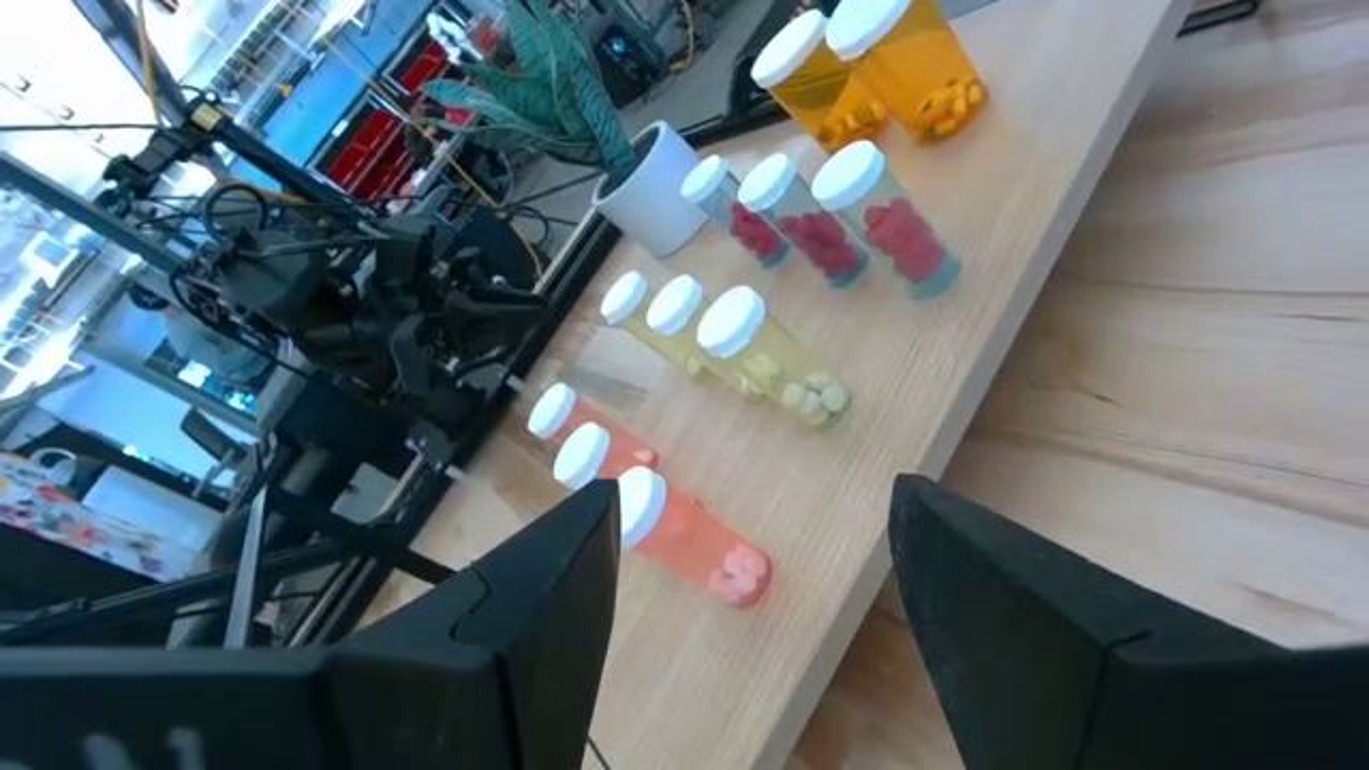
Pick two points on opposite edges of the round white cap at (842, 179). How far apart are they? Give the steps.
True size ~ 2.7 cm
Endpoints: (819, 203), (875, 147)
Size in pixels = sqrt((875 - 819)**2 + (203 - 147)**2) = 79 px
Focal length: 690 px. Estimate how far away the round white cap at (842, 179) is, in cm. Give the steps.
Depth = focal length * true size / size in pixels = 690 * 2.7 / 79 = 23.6 cm
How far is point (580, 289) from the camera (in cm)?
72.8
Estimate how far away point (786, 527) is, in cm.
26.2
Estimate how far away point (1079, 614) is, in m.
0.063
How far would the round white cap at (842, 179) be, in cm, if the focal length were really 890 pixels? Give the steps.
Depth = focal length * true size / size in pixels = 890 * 2.7 / 79 = 30.4 cm
